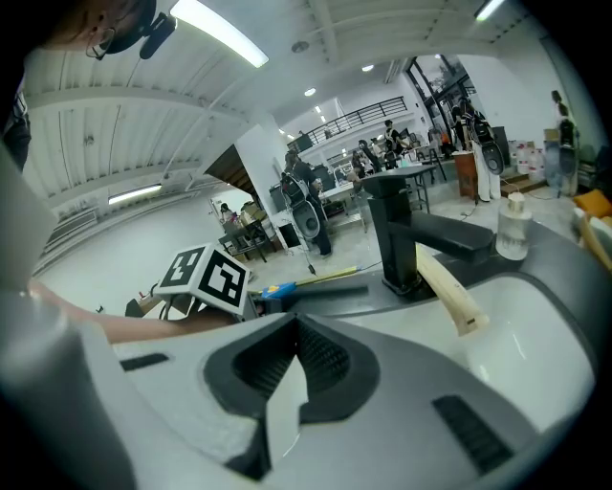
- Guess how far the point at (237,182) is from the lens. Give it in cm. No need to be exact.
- 415 cm
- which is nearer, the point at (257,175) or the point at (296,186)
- the point at (296,186)
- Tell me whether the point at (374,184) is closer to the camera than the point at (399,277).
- yes
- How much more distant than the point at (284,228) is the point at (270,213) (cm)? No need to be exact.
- 63 cm
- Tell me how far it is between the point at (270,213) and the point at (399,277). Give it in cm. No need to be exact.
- 314 cm
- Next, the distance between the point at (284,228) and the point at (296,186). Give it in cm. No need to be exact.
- 99 cm
